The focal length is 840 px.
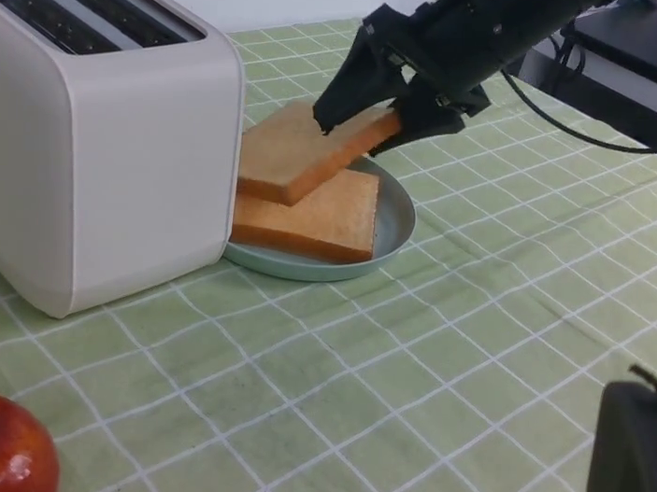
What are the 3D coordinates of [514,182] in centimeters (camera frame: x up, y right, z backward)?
(5.9, 17.2, -77.8)

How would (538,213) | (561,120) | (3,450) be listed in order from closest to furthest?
1. (3,450)
2. (538,213)
3. (561,120)

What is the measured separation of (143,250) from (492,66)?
0.831ft

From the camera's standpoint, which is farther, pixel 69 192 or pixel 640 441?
pixel 69 192

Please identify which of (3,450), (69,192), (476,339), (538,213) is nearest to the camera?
(3,450)

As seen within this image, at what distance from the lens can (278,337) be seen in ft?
1.736

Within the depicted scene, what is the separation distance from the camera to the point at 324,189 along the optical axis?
0.633 metres

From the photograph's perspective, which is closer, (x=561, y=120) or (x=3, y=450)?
(x=3, y=450)

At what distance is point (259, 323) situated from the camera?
53.7cm

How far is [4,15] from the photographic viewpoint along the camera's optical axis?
44.9 centimetres

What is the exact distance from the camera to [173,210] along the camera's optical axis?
0.493m

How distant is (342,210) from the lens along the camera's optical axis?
62.0 centimetres

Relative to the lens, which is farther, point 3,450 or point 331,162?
point 331,162

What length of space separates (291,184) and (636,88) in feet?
2.375

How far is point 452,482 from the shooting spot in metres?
0.462

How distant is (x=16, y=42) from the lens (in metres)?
0.433

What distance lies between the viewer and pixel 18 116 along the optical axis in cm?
44.6

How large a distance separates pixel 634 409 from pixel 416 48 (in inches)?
18.54

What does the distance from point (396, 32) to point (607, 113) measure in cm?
73.1

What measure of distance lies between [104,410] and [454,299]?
0.864ft

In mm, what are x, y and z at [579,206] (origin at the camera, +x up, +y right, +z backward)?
(35, 226, -761)

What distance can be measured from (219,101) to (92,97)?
8.0cm

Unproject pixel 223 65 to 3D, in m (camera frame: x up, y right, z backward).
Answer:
(0.101, -0.058, -0.469)
